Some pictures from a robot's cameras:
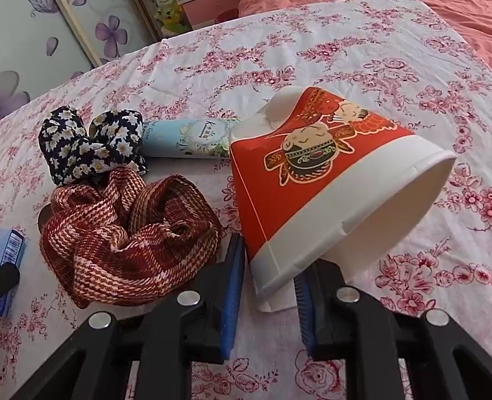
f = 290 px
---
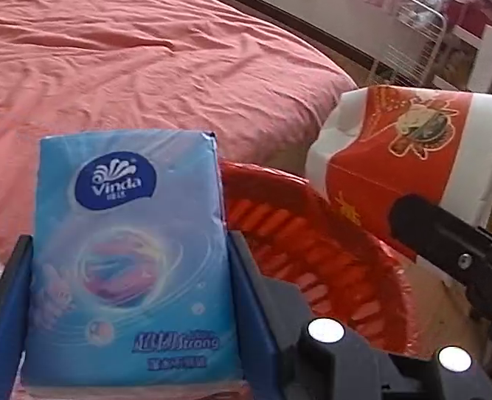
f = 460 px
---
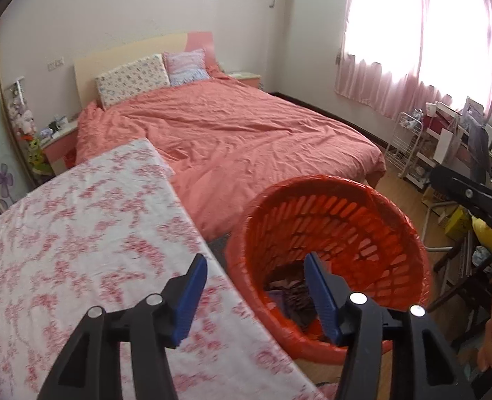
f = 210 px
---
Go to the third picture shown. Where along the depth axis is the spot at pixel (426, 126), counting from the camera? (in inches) Close to 47.6 inches.
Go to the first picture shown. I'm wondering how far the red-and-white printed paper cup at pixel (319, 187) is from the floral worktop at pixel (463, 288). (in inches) It comes to 3.1 inches.
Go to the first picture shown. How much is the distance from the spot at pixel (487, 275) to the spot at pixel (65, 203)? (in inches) Around 8.1 inches.
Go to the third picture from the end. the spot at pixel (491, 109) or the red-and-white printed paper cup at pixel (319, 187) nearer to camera the red-and-white printed paper cup at pixel (319, 187)
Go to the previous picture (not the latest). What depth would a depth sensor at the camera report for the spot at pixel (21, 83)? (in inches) Close to 32.1 inches.
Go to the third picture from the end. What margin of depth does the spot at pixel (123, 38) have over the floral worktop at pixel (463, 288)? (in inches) Just about 60.8 inches.
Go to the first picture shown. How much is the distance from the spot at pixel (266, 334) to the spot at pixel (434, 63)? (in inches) Roughly 8.5 inches in a straight line.
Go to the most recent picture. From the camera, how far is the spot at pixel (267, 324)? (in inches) Roughly 6.7 inches.
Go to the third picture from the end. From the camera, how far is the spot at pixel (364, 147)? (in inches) It's 3.4 inches away.
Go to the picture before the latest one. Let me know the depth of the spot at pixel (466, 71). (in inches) I'd estimate 70.7 inches.
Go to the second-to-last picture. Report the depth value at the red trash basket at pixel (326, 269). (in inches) 17.3 inches, roughly.
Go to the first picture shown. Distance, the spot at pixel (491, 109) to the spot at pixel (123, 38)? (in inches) The distance is about 81.3 inches.
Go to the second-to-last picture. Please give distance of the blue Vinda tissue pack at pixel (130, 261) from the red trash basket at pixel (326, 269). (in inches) Around 13.9 inches, point to point.
